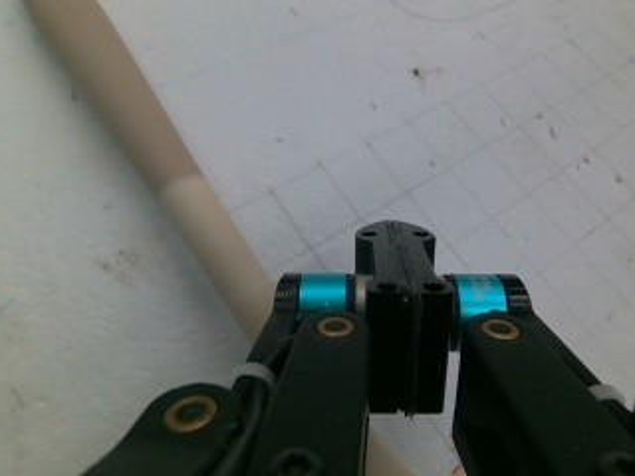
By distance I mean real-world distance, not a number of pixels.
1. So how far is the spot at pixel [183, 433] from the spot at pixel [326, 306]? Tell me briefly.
1.4 inches
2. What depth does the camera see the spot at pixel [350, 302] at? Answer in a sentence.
I'd say 3.2 inches.
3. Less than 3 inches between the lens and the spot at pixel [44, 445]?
no
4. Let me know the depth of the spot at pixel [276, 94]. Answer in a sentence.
Its depth is about 6.3 inches.
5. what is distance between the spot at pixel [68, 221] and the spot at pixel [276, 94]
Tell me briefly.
approx 3.2 inches
